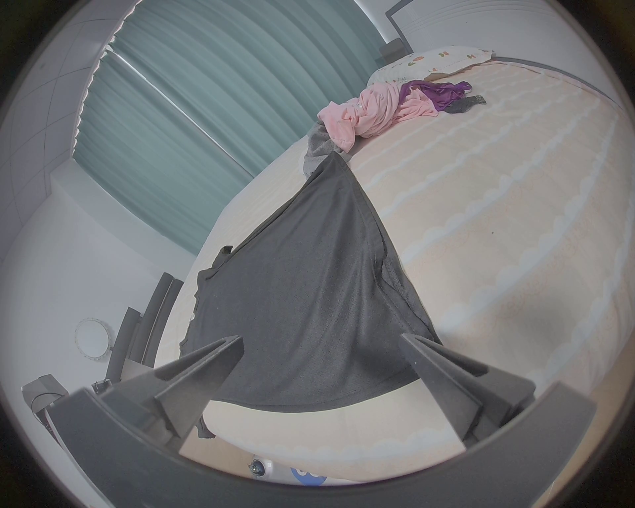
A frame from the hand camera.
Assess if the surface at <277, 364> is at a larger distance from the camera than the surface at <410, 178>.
Nope
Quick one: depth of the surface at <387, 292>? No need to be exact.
151 millimetres
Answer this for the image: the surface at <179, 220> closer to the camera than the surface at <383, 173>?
Nope
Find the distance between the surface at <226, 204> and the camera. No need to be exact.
1759 millimetres
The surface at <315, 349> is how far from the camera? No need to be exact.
163 millimetres
